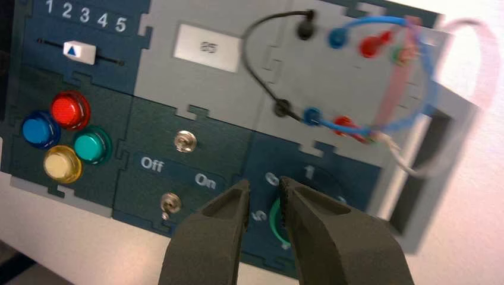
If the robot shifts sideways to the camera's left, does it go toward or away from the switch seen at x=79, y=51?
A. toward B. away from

A. toward

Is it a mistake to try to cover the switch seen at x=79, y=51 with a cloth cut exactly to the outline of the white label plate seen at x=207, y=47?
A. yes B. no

B. no

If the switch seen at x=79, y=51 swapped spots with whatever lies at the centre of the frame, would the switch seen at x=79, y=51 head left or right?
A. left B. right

B. right

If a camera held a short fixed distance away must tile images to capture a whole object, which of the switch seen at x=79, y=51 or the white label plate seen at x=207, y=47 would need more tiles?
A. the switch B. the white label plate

B. the white label plate

